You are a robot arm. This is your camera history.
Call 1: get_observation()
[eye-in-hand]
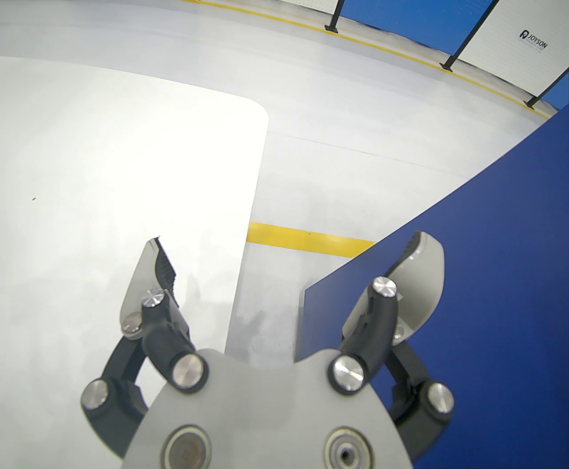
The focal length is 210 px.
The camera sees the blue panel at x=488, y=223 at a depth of 0.186 m.
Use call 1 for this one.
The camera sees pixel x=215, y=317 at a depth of 0.194 m.
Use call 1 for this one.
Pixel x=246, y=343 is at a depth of 0.757 m.
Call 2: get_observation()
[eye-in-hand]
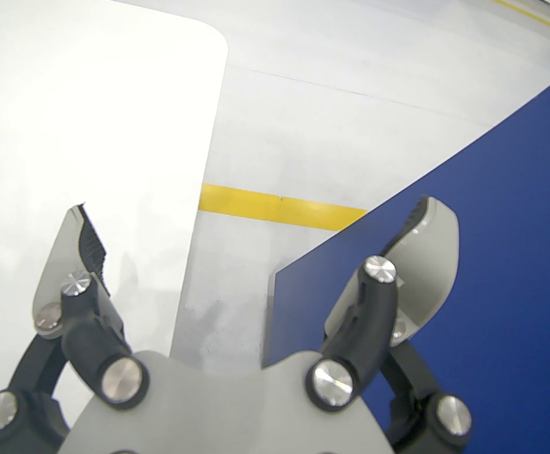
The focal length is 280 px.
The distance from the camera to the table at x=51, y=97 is 0.220 m.
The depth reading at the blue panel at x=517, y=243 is 0.201 m.
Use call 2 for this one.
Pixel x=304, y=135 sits 1.096 m from the camera.
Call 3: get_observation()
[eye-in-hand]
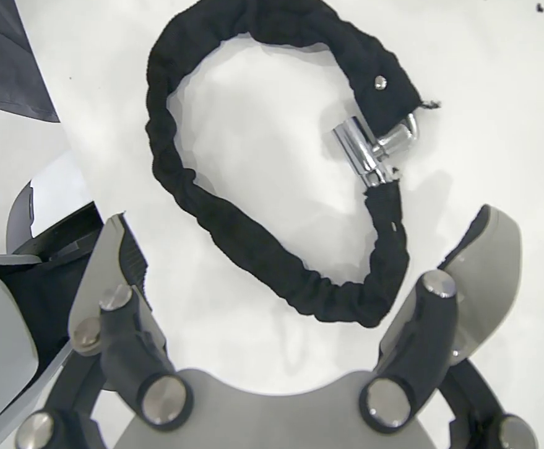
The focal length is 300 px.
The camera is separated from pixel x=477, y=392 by 0.079 m.
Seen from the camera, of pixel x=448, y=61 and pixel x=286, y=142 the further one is pixel x=286, y=142.
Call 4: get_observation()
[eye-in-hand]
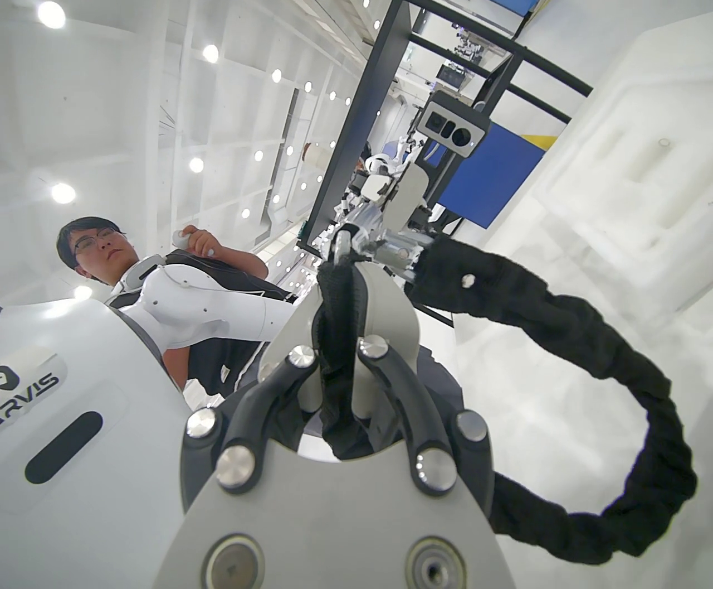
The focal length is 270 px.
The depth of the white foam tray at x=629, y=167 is 0.278 m.
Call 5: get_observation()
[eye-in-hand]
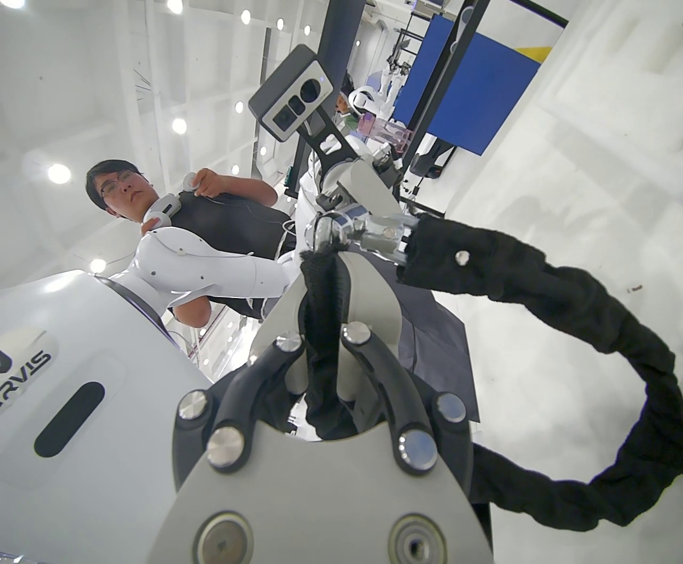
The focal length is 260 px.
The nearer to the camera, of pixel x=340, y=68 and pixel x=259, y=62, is pixel x=340, y=68.
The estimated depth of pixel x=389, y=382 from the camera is 0.070 m.
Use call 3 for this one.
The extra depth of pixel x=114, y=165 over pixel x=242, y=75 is 0.061 m.
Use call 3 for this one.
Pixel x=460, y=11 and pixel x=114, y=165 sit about 0.285 m from each other.
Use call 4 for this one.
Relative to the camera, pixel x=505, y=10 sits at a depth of 3.630 m.
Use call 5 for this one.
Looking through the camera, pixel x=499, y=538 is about 0.222 m away.
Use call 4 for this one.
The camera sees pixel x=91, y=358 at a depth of 0.260 m.
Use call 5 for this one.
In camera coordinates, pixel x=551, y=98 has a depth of 0.347 m.
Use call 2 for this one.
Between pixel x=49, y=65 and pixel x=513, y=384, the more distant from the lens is pixel x=49, y=65.
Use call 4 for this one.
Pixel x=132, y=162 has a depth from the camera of 3.333 m.
